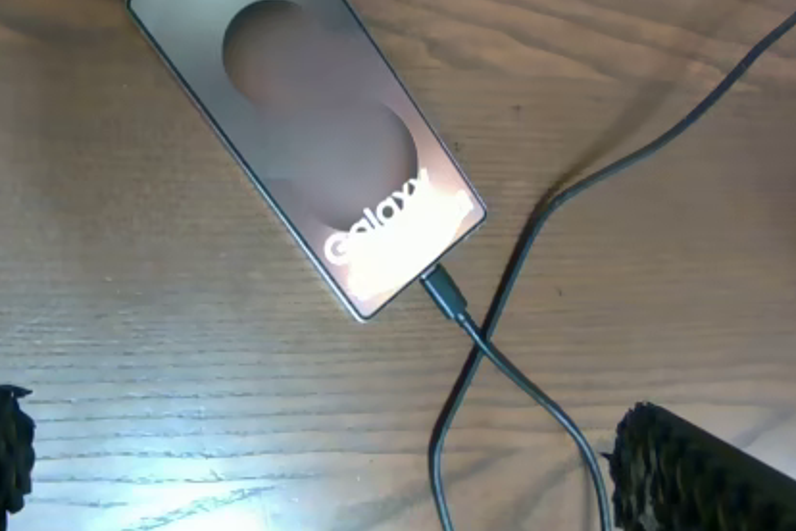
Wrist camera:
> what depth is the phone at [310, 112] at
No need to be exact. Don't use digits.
Twenty-six centimetres
